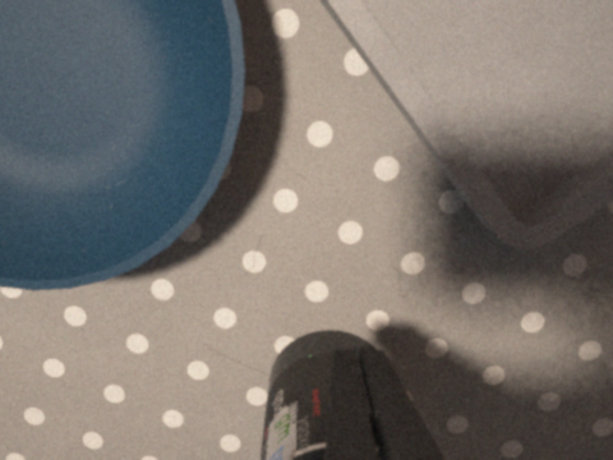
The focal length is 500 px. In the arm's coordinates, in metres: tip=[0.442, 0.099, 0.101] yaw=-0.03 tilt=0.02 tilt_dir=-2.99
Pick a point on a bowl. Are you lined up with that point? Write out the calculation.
Bowl: at (51, 132)
Spot straight below the gripper: (343, 291)
Offset right in the picture ~ -0.093 m
Offset up in the picture ~ 0.053 m
Picture right, in the arm's axes = (cos(yaw), sin(yaw)) = (cos(-0.03), sin(-0.03)) = (1.000, -0.030)
Picture up, in the arm's axes = (-sin(yaw), cos(yaw)) = (0.030, 1.000)
Move = offset right * picture right + offset up * picture up = -0.093 * (1.000, -0.030) + 0.053 * (0.030, 1.000) = (-0.091, 0.056) m
Goal = tip + move = (0.442, 0.099) + (-0.091, 0.056) = (0.351, 0.155) m
Length of the move = sqrt((-0.091)**2 + 0.056**2) = 0.107 m
Lined up (within 0.02 m)? 0.107 >= 0.02, so no
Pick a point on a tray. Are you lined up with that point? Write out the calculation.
Tray: at (535, 97)
Spot straight below the gripper: (343, 291)
Offset right in the picture ~ 0.054 m
Offset up in the picture ~ 0.065 m
Picture right, in the arm's axes = (cos(yaw), sin(yaw)) = (cos(-0.03), sin(-0.03)) = (1.000, -0.030)
Picture up, in the arm's axes = (-sin(yaw), cos(yaw)) = (0.030, 1.000)
Move = offset right * picture right + offset up * picture up = 0.054 * (1.000, -0.030) + 0.065 * (0.030, 1.000) = (0.056, 0.063) m
Goal = tip + move = (0.442, 0.099) + (0.056, 0.063) = (0.498, 0.162) m
Length of the move = sqrt(0.056**2 + 0.063**2) = 0.084 m
Lined up (within 0.02 m)? 0.084 >= 0.02, so no
